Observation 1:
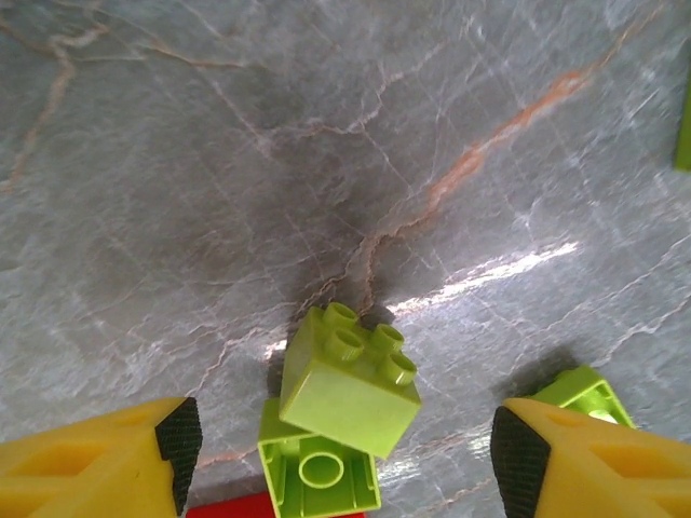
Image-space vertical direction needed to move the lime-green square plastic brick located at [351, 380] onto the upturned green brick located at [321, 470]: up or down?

down

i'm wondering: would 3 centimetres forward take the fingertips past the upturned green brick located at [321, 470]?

yep

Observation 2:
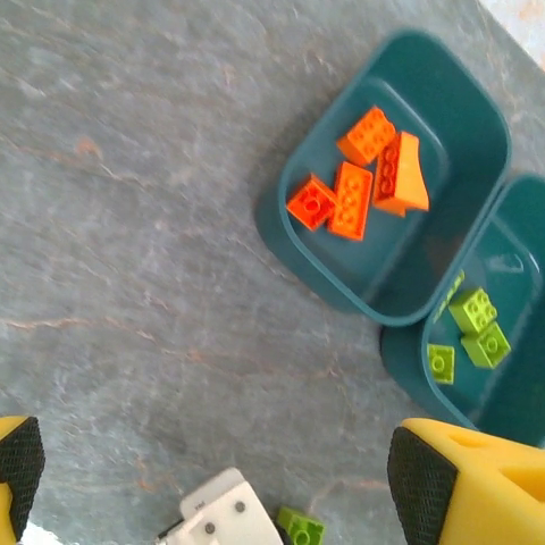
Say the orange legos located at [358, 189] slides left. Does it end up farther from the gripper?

nope

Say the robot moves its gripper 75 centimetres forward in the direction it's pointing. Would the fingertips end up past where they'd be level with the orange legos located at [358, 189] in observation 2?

yep

